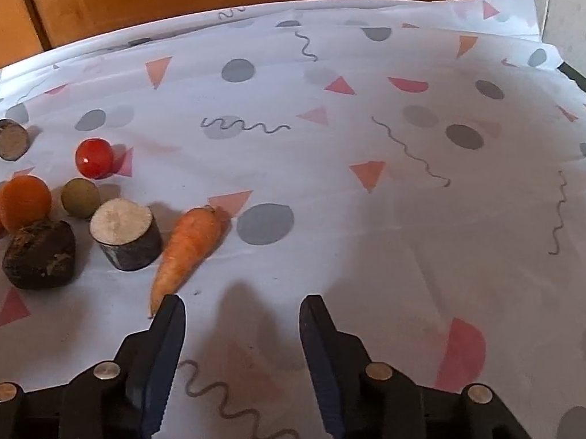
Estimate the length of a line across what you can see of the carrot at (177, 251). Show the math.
Actual span: about 1.9 cm
Endpoints: (167, 242), (196, 269)
Span in pixels = sqrt((196 - 167)^2 + (269 - 242)^2) = 40 px
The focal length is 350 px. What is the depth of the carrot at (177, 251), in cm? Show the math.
Distance from the camera = focal length * actual span / span in pixels = 350 * 1.9 / 40 = 16.6 cm
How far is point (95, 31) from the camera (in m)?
0.402
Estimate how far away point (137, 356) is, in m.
0.082
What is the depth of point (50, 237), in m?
0.168
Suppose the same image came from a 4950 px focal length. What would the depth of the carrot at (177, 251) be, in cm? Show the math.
Distance from the camera = focal length * actual span / span in pixels = 4950 * 1.9 / 40 = 235.1 cm
